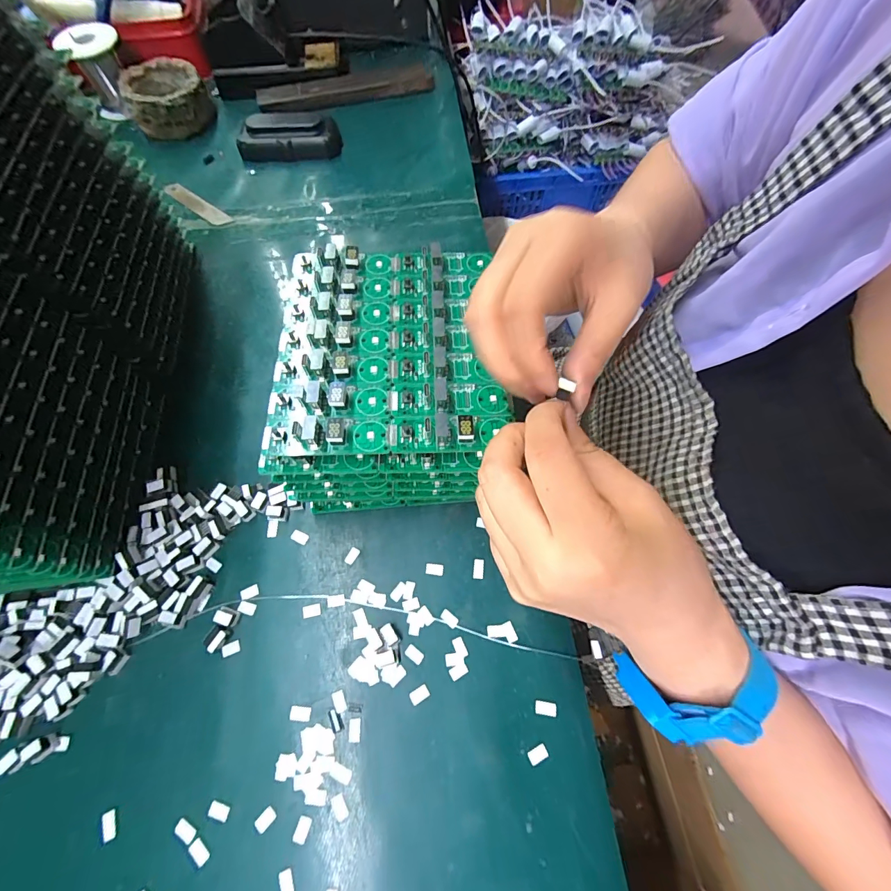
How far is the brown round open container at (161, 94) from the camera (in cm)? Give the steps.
Edges: (121, 98), (212, 98)
Real size ≈ 10.5 cm
Apparent size = 212 − 121 = 91 px
Focal length ≈ 400 px
Depth = focal length × real size ÷ apparent size = 400 × 10.5 ÷ 91 = 46.2 cm
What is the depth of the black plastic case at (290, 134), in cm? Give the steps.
Edges: (236, 138), (341, 136)
Real size ≈ 11.5 cm
Apparent size = √((341 − 236)² + (138 − 136)²) = 105 px
Depth = focal length × real size ÷ apparent size = 400 × 11.5 ÷ 105 = 43.8 cm
